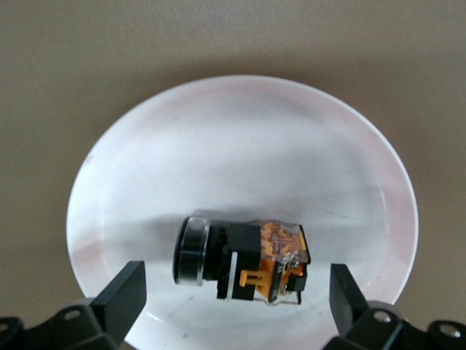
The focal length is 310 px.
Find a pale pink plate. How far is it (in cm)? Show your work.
Position in the image: (243, 148)
Edge pixels: (66, 212), (417, 212)
Size in the image = 417 - 66 = 351 px
Actual size ≈ 17.7 cm
Depth = focal length × actual size / size in the image = 310 × 17.7 / 351 = 15.6 cm
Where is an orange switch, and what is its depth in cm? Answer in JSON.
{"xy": [243, 261], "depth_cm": 15.2}
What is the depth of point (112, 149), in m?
0.15
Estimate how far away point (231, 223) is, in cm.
17.1
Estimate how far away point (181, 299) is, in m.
0.20
